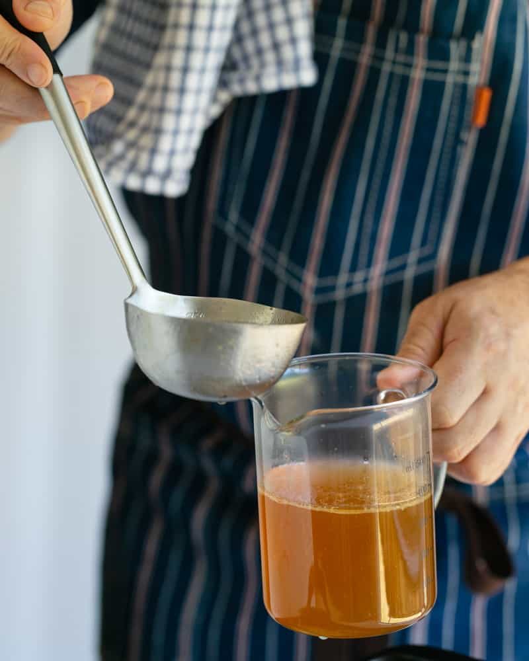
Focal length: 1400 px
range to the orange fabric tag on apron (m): 0.982
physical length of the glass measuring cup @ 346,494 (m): 0.145
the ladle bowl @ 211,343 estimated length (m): 0.085
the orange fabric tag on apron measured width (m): 0.011
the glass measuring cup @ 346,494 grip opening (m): 0.092
